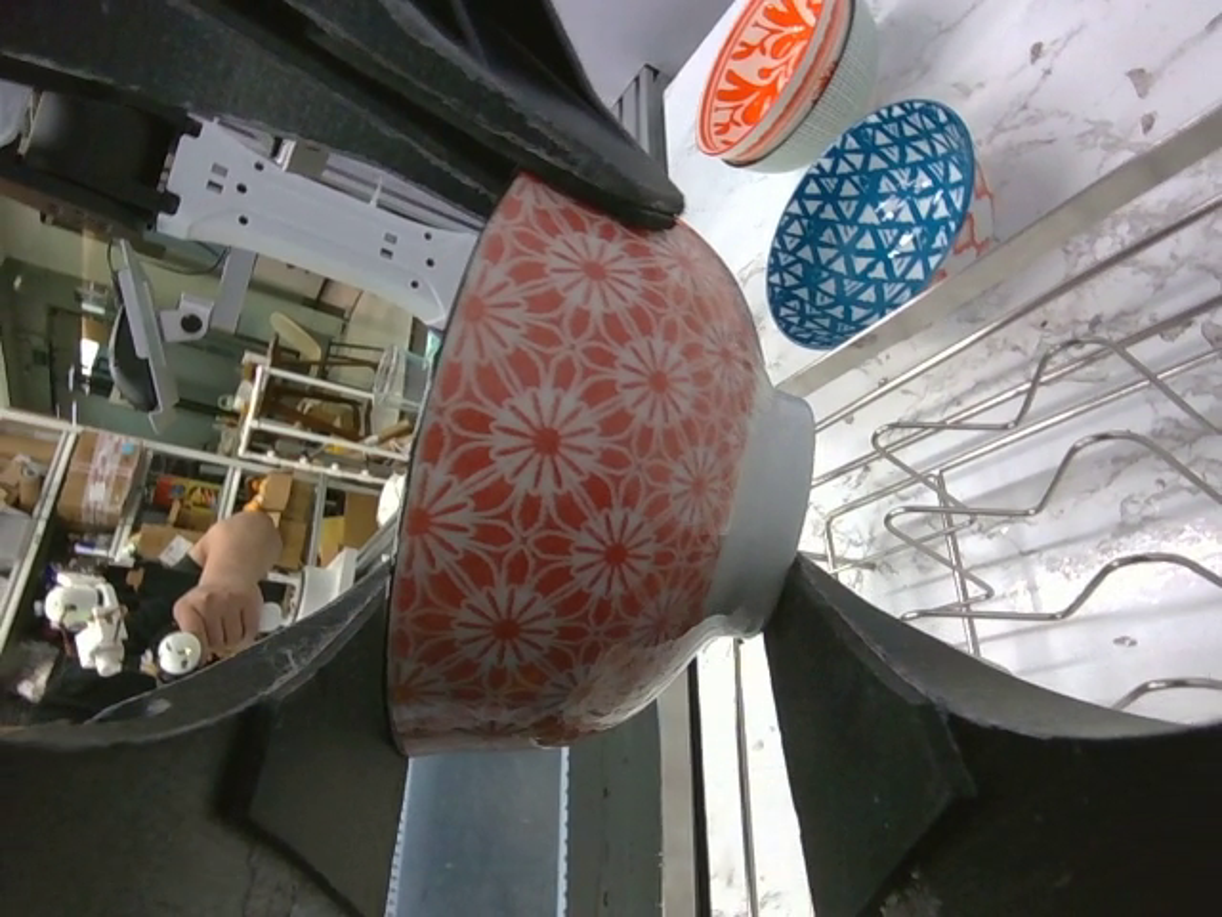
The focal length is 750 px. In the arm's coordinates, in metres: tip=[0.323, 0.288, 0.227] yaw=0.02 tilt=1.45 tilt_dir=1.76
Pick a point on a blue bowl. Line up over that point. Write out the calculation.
Blue bowl: at (871, 220)
Spot straight below the gripper: (1116, 682)
Error right in the picture: about -0.035 m
Error up in the picture: about 0.240 m
Picture right, in the arm's axes = (cos(yaw), sin(yaw)) = (cos(0.02), sin(0.02)) = (1.000, 0.020)
Picture up, in the arm's axes = (-sin(yaw), cos(yaw)) = (-0.020, 1.000)
Move = error right * picture right + error up * picture up = -0.035 * (1.000, 0.020) + 0.240 * (-0.020, 1.000) = (-0.040, 0.239) m
Target = tip + move = (0.323, 0.288) + (-0.040, 0.239) = (0.283, 0.527) m
Length of the move = sqrt((-0.040)^2 + 0.239^2) = 0.242 m
Lined up before moving (within 0.02 m)? 0.242 >= 0.02, so no
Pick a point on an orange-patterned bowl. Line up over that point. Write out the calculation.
Orange-patterned bowl: at (766, 62)
Spot straight below the gripper: (1116, 682)
Error right in the picture: about -0.061 m
Error up in the picture: about 0.382 m
Picture right, in the arm's axes = (cos(yaw), sin(yaw)) = (cos(0.02), sin(0.02)) = (1.000, 0.020)
Picture up, in the arm's axes = (-sin(yaw), cos(yaw)) = (-0.020, 1.000)
Move = error right * picture right + error up * picture up = -0.061 * (1.000, 0.020) + 0.382 * (-0.020, 1.000) = (-0.069, 0.381) m
Target = tip + move = (0.323, 0.288) + (-0.069, 0.381) = (0.254, 0.669) m
Length of the move = sqrt((-0.069)^2 + 0.381^2) = 0.387 m
Lined up before moving (within 0.02 m)? 0.387 >= 0.02, so no
